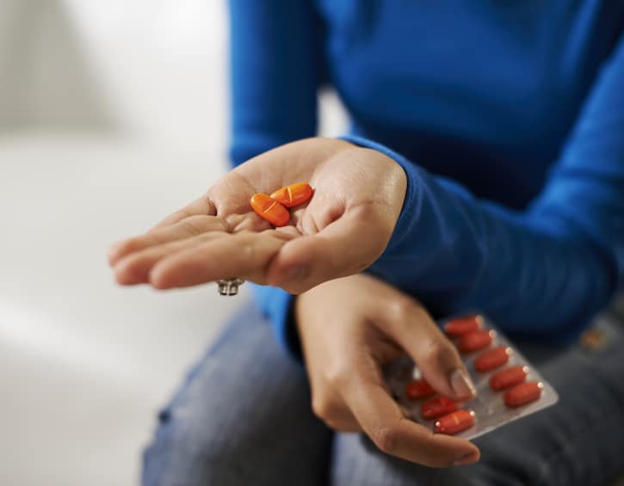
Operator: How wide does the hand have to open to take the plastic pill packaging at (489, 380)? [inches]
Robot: I'd estimate 2.2 in.
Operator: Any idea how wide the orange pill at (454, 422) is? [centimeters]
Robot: Somewhere near 0.9 cm.
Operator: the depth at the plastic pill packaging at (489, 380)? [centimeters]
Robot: That's 48.2 cm.
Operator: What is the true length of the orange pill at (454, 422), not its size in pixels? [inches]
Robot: 0.7 in end to end.
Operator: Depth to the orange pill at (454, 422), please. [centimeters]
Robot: That's 45.0 cm.
